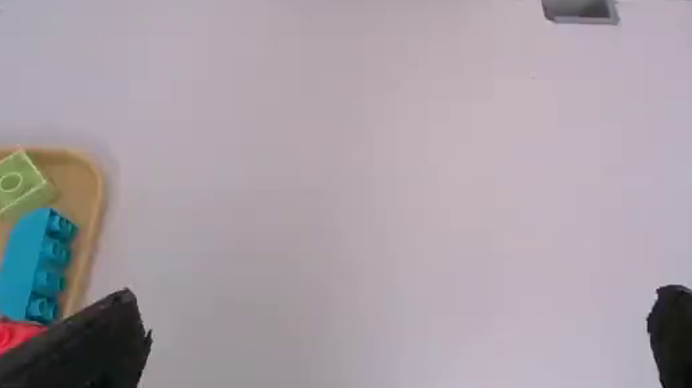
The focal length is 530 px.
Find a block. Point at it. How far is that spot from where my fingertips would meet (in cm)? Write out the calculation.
Where the fingertips would meet: pixel (399, 317), depth ≈ 9.5 cm
Block: pixel (34, 262), depth ≈ 29.0 cm
Ahead = object depth - fingertip depth = 29.0 - 9.5 = 19.5 cm
Right of the fingertips ≈ -20.3 cm
Down from the fingertips ≈ 4.1 cm
Total distance = √(ahead² + right² + down²) = √(19.5² + (-20.3)² + 4.1²) = 28.4 cm
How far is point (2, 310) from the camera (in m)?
0.28
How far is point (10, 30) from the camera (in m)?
0.40
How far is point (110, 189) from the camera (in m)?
0.35
